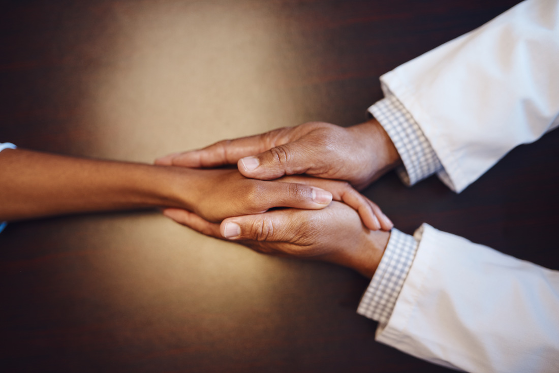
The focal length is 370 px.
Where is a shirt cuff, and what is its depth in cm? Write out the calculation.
Pixel: (406, 140)
Opposite edges: (383, 86), (426, 177)
Span in the image = sqrt((426 - 383)**2 + (177 - 86)**2) = 101 px
True span ~ 8.2 cm
Distance from the camera = focal length * true span / span in the image = 370 * 8.2 / 101 = 30.0 cm
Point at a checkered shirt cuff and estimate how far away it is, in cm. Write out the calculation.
Pixel: (389, 277)
Opposite edges: (372, 317), (407, 235)
Span in the image = sqrt((407 - 372)**2 + (317 - 235)**2) = 89 px
True span ~ 7.1 cm
Distance from the camera = focal length * true span / span in the image = 370 * 7.1 / 89 = 29.5 cm
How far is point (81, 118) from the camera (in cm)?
33.8
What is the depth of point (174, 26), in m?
0.343
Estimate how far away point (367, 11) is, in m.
0.341
